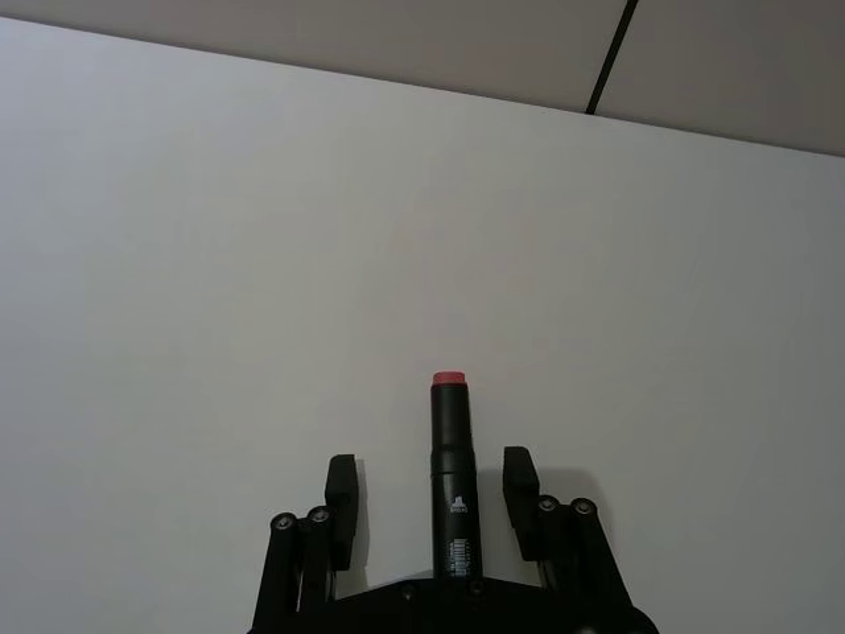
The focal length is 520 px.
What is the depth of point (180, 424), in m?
0.198
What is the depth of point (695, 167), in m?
0.265
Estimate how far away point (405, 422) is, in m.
0.205
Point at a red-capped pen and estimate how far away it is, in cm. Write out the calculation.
Position in the image: (450, 443)
Opposite edges: (430, 476), (475, 474)
Size in the image = sqrt((475 - 430)^2 + (476 - 474)^2) = 45 px
True size: about 1.4 cm
Distance from the camera = focal length * true size / size in the image = 520 * 1.4 / 45 = 16.2 cm
